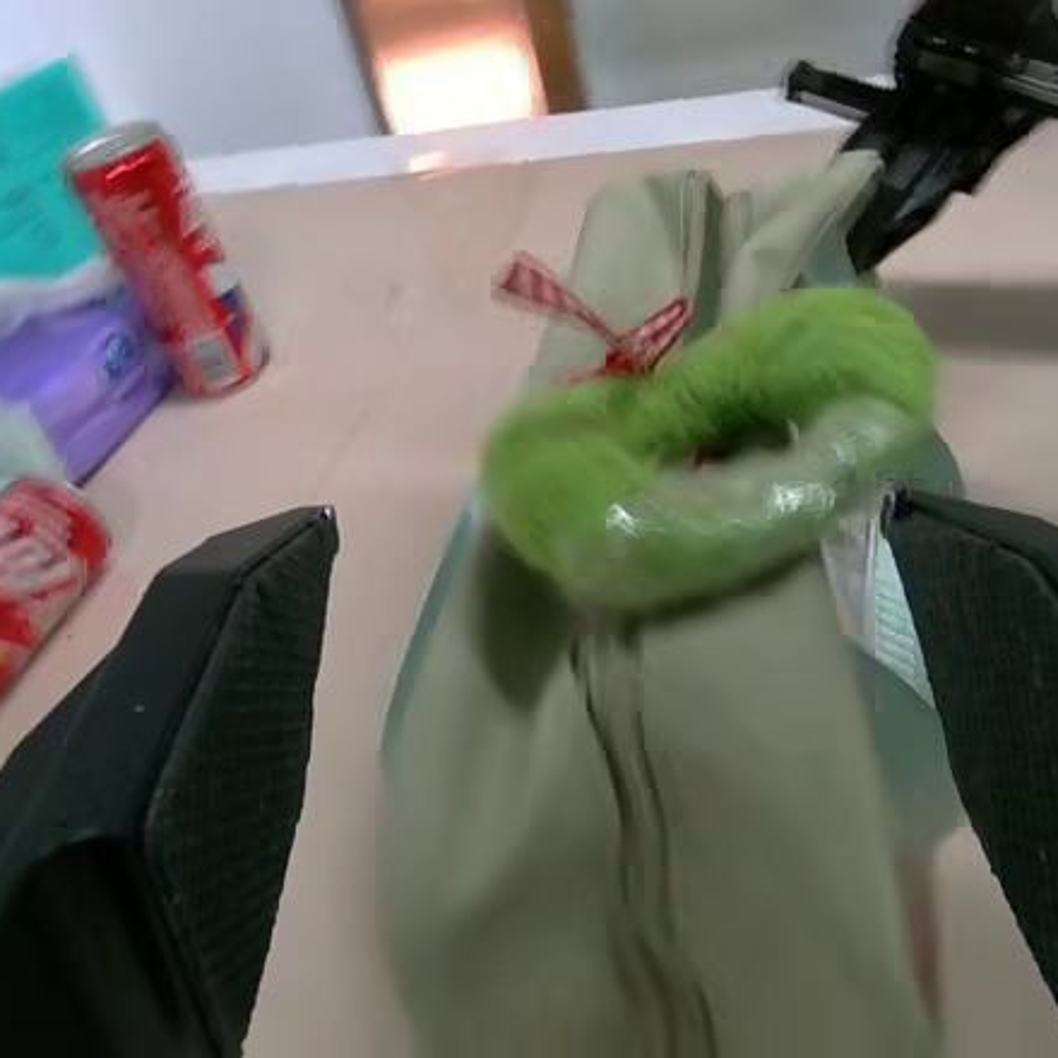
Before I go further, how long is the green plush keychain, in mm? Roughly is fine. Leave out the unit.
74

If I'm looking through this camera, how far away is the green plush keychain, in mm? Roughly is fine. Leave out the unit.
155

